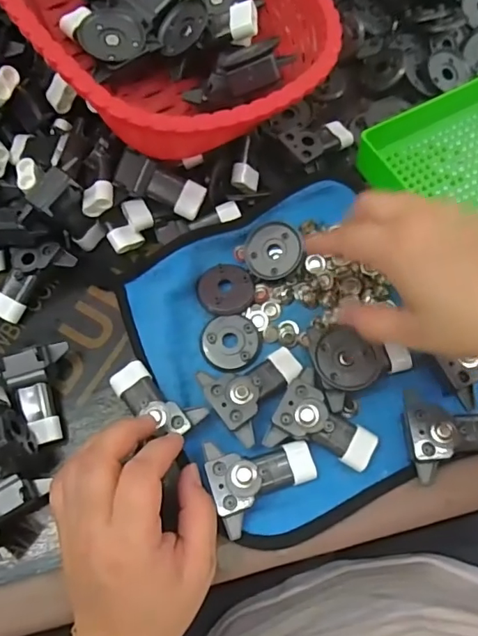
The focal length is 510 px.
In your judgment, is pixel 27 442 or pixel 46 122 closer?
pixel 27 442

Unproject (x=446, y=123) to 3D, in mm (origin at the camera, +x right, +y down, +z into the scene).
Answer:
(162, -152, 398)

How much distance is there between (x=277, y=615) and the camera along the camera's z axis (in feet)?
1.18

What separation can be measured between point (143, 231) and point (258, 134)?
116 millimetres

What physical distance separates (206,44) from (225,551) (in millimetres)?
331

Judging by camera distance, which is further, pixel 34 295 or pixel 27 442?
pixel 34 295

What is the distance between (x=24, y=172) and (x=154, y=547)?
10.03 inches

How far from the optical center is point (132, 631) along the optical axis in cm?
25.4

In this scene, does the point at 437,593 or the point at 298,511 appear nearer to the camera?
the point at 298,511

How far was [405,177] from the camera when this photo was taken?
1.247 feet

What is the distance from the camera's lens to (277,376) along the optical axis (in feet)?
1.10

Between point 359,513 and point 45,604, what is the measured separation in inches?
7.67

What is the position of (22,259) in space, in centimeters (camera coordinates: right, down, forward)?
(-15.6, -4.2, 36.8)

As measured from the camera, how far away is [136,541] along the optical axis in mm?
248

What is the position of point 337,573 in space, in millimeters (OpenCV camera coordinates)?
(77, 200, 397)

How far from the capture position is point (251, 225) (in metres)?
0.38

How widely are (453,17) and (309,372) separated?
33.2 centimetres

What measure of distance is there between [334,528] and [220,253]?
0.20 m

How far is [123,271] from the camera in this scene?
0.38 m

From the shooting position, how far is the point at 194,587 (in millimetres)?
266

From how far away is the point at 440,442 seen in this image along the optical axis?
30.6cm
